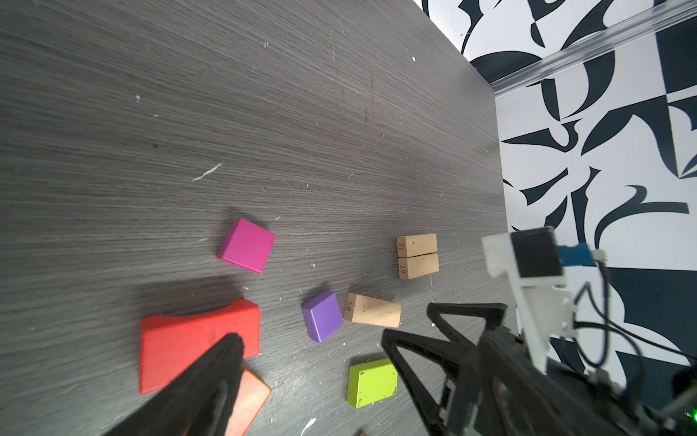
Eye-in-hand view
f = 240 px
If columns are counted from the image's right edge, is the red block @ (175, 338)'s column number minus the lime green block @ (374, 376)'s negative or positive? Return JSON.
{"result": "positive"}
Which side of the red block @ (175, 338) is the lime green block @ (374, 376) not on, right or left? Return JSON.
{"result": "left"}
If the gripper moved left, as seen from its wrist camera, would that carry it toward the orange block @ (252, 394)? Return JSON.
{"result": "yes"}
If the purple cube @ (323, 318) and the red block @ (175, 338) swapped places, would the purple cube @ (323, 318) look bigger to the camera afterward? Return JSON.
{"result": "yes"}
